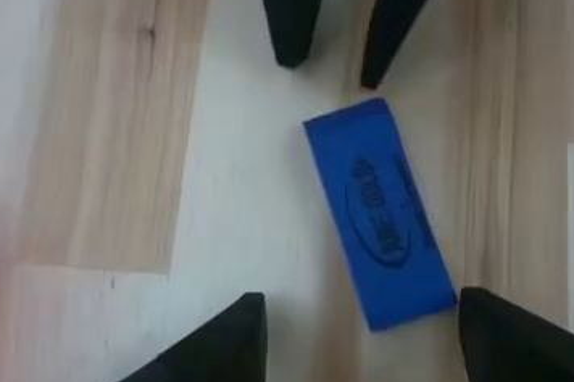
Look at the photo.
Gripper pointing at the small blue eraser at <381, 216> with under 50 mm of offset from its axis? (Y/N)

Y.

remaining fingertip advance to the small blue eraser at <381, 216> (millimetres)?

9 mm.

